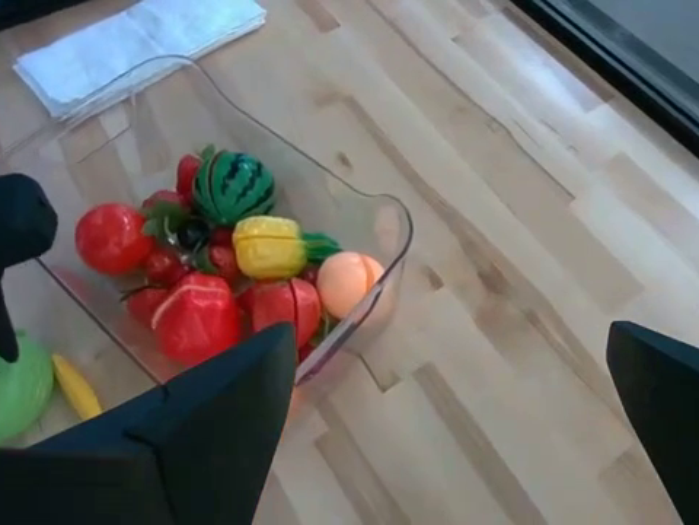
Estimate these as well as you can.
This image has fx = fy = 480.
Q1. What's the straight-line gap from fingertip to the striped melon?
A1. Approx. 30.0 centimetres.

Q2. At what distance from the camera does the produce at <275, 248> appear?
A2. Approx. 34.5 centimetres.

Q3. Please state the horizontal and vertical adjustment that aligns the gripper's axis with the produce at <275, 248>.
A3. Left: 11.7 centimetres, down: 5.7 centimetres.

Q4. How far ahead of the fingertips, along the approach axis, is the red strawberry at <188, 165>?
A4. Approx. 27.9 centimetres.

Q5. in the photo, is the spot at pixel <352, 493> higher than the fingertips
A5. No.

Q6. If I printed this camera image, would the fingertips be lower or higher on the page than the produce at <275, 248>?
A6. Lower.

